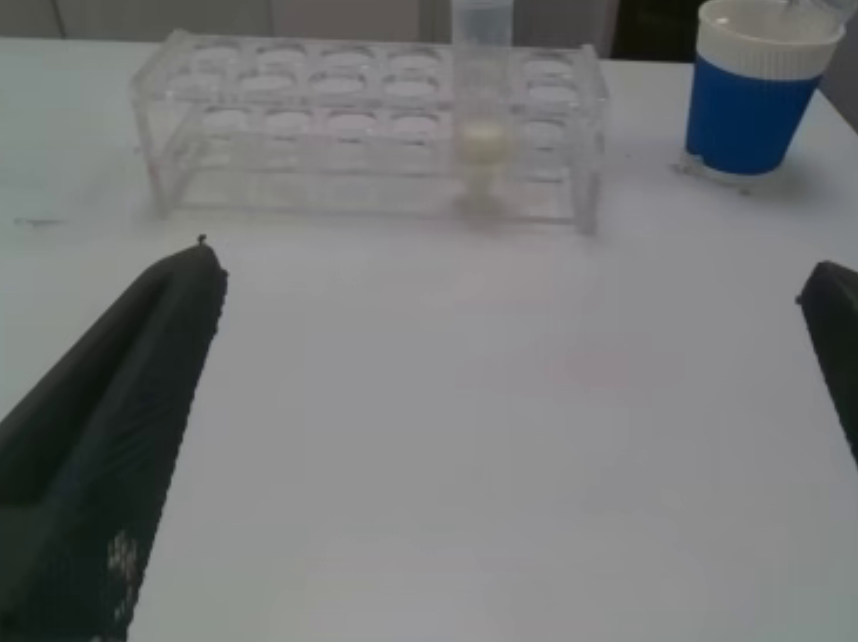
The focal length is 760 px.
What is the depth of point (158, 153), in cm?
40.1
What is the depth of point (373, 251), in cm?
39.4
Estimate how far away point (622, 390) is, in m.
0.32
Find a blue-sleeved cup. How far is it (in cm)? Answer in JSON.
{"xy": [765, 48], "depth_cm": 39.6}
